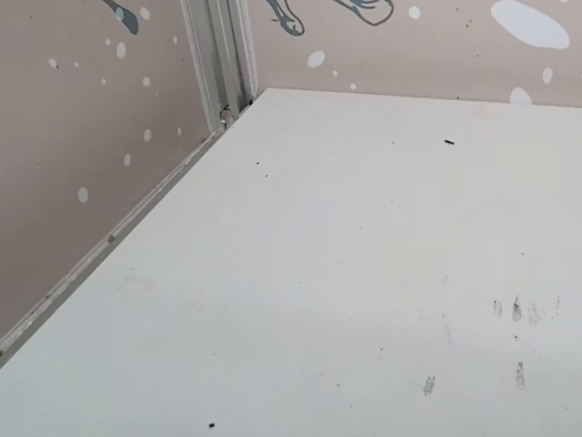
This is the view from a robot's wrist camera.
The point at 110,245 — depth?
45.7 cm.

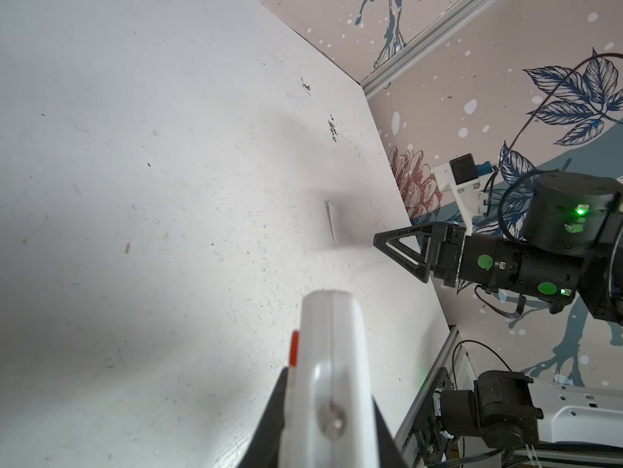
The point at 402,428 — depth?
38.9 cm.

